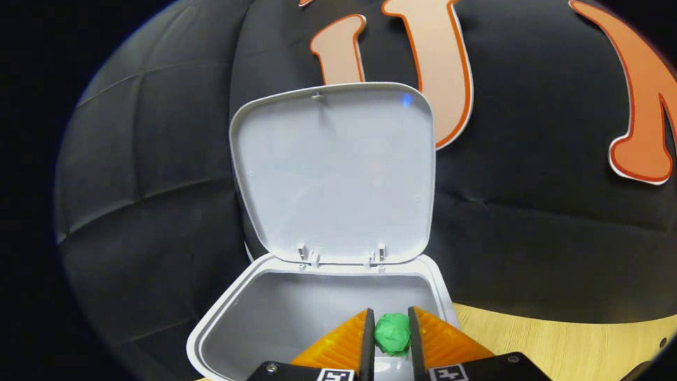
When you look at this photo, can you tell me which of the two, pixel column 540, row 72 or pixel column 560, row 249, is positioned farther away from the camera that took it? Tell me briefly. Answer: It would be pixel column 560, row 249.
Which is farther out, pixel column 421, row 339 or pixel column 433, row 51? Tell me briefly. Answer: Pixel column 433, row 51 is the farther one.
Nearer to camera: pixel column 492, row 173, or pixel column 487, row 308? Tell me briefly. Answer: pixel column 492, row 173
Is pixel column 517, row 80 out past 40 cm from the camera? (Y/N) Answer: N
